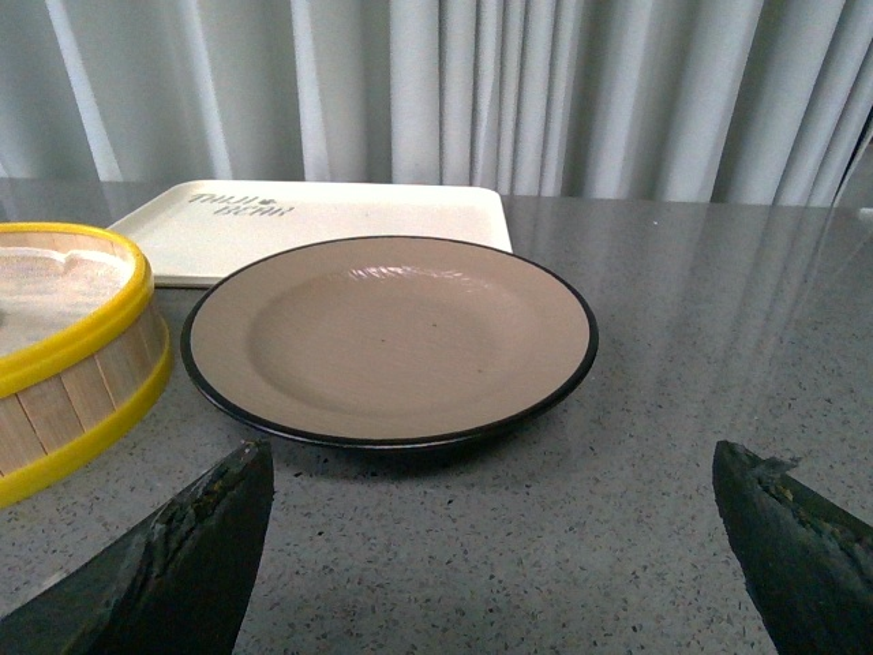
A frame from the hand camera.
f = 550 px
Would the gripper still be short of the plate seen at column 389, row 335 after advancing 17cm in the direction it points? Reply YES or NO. YES.
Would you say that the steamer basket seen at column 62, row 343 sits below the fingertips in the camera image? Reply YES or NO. NO.
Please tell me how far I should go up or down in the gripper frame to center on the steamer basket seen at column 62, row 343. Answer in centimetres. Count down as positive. 5.3
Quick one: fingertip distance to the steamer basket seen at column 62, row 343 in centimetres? 22.4
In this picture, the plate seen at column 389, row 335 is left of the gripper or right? left
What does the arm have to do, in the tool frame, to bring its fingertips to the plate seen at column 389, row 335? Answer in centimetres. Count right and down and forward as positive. -3.8, 10.0, 21.7
